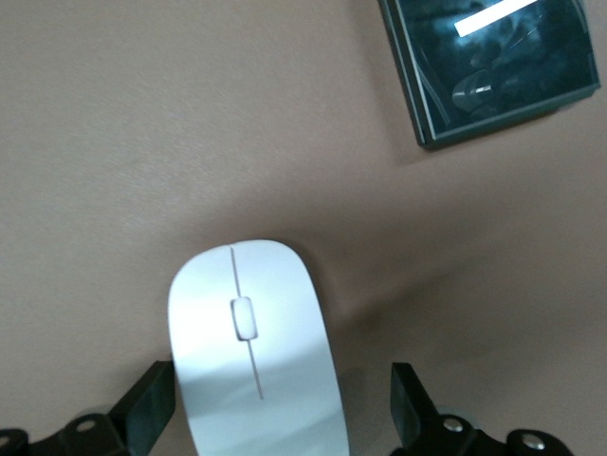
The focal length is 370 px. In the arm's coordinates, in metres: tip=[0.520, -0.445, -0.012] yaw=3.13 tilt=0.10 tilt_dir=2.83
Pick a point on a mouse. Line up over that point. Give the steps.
Mouse: pixel (251, 351)
Going straight down, the gripper lands at: (283, 371)
Offset right in the picture ≈ -0.011 m
Offset up in the picture ≈ 0.023 m
Picture right, in the arm's axes = (cos(yaw), sin(yaw)) = (cos(3.13), sin(3.13)) = (-1.000, 0.012)
Picture up, in the arm's axes = (-sin(yaw), cos(yaw)) = (-0.012, -1.000)
Move = offset right * picture right + offset up * picture up = -0.011 * (-1.000, 0.012) + 0.023 * (-0.012, -1.000) = (0.011, -0.023) m
Target = tip + move = (0.520, -0.445) + (0.011, -0.023) = (0.531, -0.468) m
Length of the move = sqrt(0.011^2 + (-0.023)^2) = 0.025 m
Already lined up (within 0.02 m)? 0.025 >= 0.02, so no
